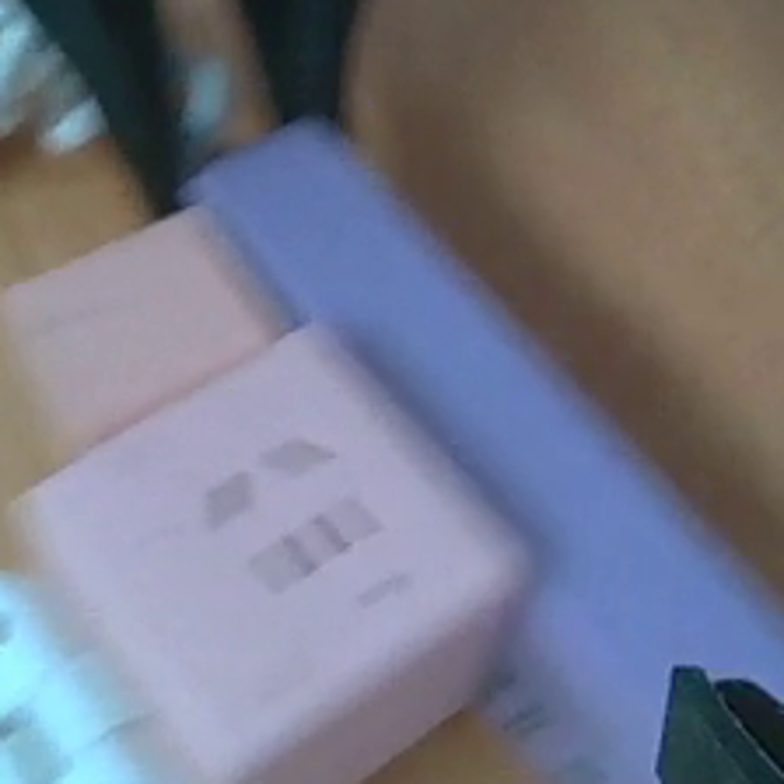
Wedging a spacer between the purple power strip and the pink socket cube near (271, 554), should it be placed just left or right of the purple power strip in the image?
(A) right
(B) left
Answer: (B)
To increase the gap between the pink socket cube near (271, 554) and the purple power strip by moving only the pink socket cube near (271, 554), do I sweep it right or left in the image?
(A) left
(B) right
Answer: (A)
